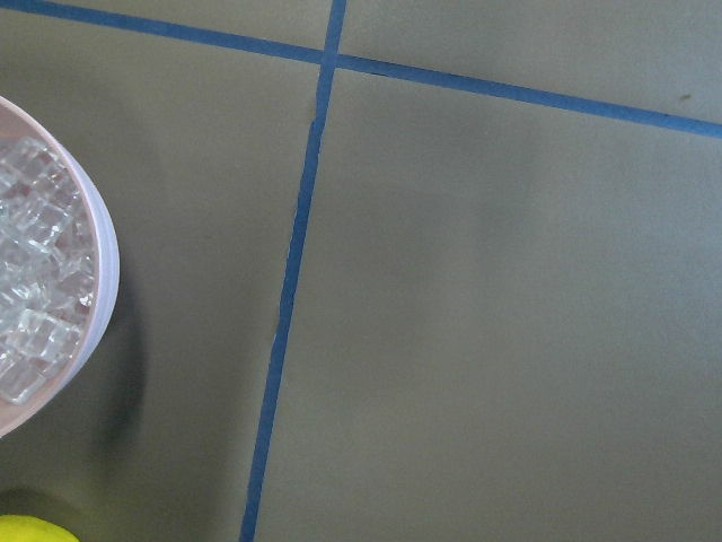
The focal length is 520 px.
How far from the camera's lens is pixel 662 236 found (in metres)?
0.382

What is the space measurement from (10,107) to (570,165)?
352 millimetres

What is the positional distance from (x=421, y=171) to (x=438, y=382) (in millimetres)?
153

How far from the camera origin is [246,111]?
0.371 metres

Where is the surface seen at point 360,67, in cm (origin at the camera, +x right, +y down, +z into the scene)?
(-0.1, -14.4, 37.3)

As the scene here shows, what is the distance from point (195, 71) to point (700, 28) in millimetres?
369

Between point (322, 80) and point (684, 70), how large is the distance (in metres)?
0.265

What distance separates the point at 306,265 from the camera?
37.3 cm

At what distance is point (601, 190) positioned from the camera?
1.247 feet

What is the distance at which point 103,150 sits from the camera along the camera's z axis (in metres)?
0.367

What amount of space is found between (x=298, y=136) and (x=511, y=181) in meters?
0.157

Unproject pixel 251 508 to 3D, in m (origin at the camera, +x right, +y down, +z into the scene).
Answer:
(-0.080, 0.171, 0.373)

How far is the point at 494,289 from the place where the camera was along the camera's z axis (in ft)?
1.241

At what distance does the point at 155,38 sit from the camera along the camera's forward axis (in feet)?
1.208

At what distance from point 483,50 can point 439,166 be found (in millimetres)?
90

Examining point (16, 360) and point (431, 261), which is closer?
point (16, 360)

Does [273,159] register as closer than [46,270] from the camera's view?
No

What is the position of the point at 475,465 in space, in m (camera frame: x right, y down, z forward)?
(0.082, 0.143, 0.379)

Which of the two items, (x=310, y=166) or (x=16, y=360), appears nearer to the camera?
(x=16, y=360)

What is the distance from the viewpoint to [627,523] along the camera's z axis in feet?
1.256

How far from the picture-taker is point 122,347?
36.9 centimetres
